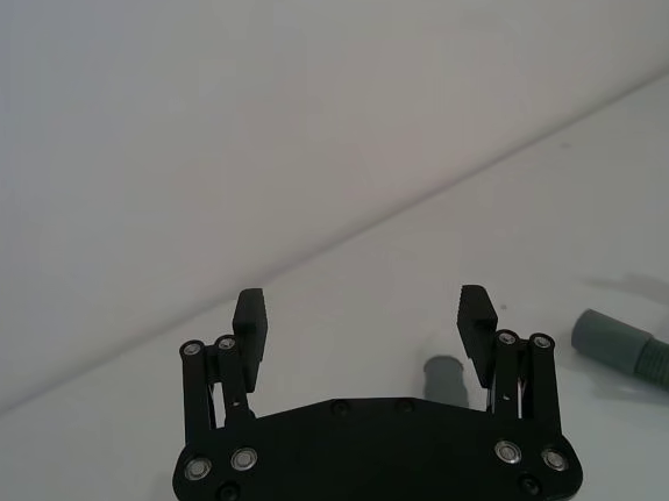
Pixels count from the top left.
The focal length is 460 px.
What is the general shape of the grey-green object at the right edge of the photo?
Roughly cylindrical
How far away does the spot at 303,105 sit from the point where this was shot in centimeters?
34.5
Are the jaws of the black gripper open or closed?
The jaws of the gripper are open.
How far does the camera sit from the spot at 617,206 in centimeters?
40.8
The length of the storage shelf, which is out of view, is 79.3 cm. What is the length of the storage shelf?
79.3 cm
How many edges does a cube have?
Twelve edges
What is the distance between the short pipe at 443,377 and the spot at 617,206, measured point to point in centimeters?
25.8
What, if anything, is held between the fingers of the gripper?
Nothing
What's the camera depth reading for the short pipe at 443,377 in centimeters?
28.2
